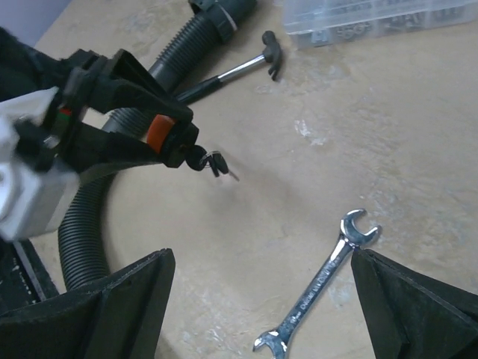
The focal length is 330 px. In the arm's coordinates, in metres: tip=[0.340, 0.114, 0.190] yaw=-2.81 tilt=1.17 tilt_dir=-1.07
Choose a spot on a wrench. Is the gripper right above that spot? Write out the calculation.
Wrench: at (274, 338)
Where the gripper would land: (333, 292)
Gap right in the image ≈ -0.058 m
Gap up in the image ≈ -0.038 m
Image right, in the arm's axes = (cos(yaw), sin(yaw)) = (cos(-2.81), sin(-2.81)) = (-0.946, -0.326)
Image up, in the arm's axes = (-sin(yaw), cos(yaw)) = (0.326, -0.946)
Move = gap right · image right + gap up · image up = -0.058 · (-0.946, -0.326) + (-0.038) · (0.326, -0.946) = (0.042, 0.055) m
Goal = tip + move = (0.340, 0.114) + (0.042, 0.055) = (0.382, 0.169) m
Length of the move = √(0.042² + 0.055²) = 0.069 m
Lined up (within 0.02 m)? 0.069 ≥ 0.02, so no
